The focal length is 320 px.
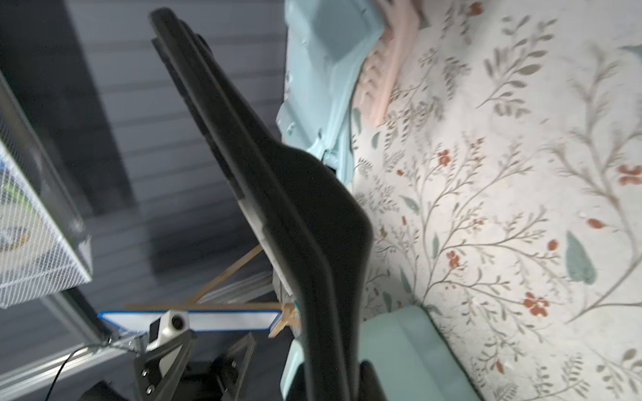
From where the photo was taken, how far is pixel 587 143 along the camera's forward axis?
0.592ft

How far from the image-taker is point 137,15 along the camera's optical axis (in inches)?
16.15

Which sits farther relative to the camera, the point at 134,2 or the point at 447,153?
the point at 134,2

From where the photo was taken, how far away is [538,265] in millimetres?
226

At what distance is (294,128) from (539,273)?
336mm

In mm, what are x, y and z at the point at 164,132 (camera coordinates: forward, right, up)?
(540, -255, 105)

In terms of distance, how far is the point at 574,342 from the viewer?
216 millimetres

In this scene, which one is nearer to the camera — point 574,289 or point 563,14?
point 563,14

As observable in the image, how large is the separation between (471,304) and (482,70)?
194mm

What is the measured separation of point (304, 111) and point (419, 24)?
164mm

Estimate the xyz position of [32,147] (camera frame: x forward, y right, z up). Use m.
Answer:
(0.413, -0.352, 0.060)

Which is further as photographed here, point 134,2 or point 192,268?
point 192,268

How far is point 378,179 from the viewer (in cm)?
38.1

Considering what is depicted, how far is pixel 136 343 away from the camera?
0.890m

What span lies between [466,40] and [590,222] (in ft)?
0.479

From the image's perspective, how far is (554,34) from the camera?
0.182 meters

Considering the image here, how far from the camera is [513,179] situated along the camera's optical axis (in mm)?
228

